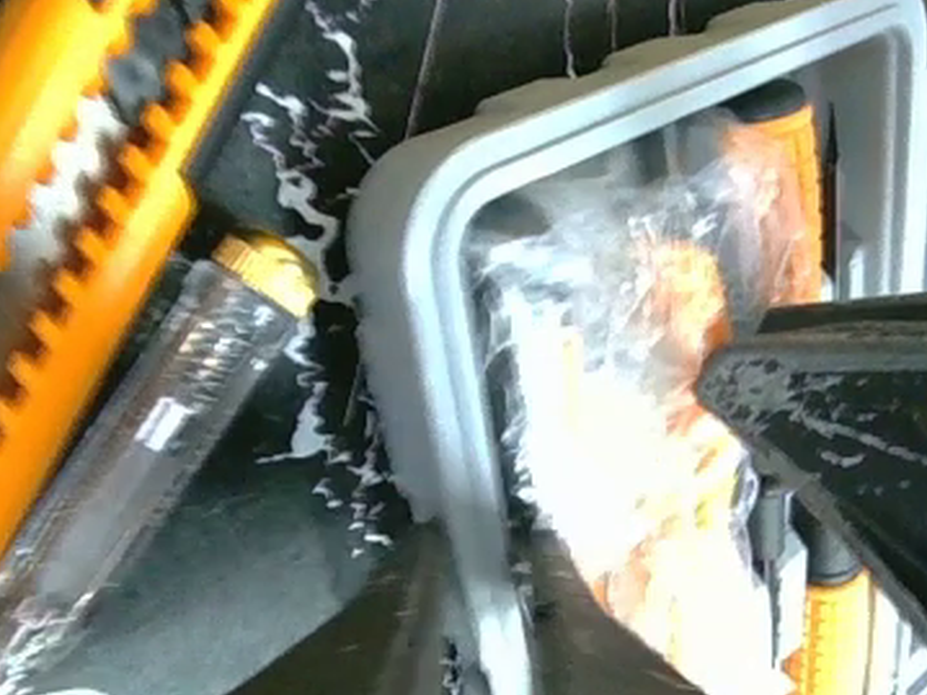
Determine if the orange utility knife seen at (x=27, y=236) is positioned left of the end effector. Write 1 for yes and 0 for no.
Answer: 1
